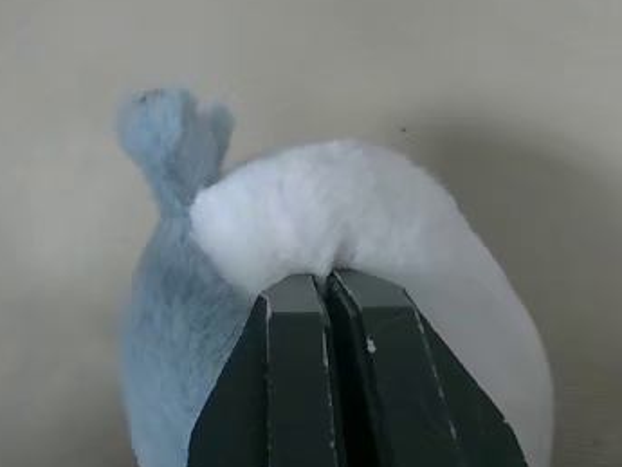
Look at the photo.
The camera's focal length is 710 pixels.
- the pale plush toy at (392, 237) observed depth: 10.1cm.
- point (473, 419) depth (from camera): 7.0cm.
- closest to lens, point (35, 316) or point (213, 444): Point (213, 444).
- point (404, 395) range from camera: 7.0cm.
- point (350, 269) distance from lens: 9.9cm.
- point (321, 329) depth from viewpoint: 8.0cm.
